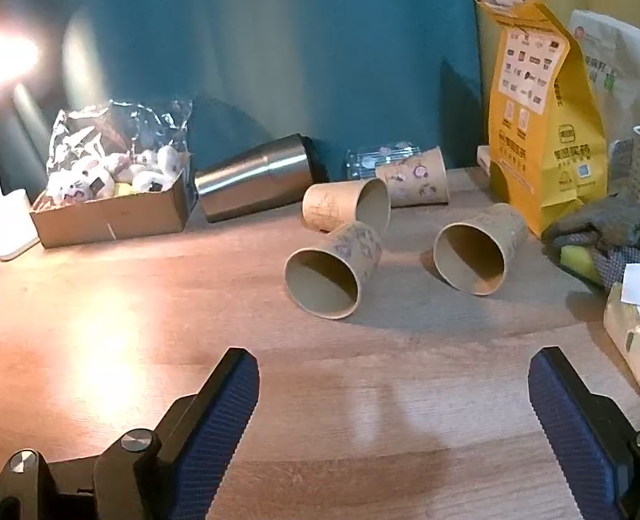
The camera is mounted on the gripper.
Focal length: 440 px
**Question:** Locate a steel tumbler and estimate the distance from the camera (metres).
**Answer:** 259,183, 0.557 metres

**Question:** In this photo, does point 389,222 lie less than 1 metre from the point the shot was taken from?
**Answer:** yes

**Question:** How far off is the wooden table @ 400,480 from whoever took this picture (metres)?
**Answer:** 0.250

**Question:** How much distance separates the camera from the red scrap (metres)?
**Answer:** no red scrap in this image

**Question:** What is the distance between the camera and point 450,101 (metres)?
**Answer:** 0.580

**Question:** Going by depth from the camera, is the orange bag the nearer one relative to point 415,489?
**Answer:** no

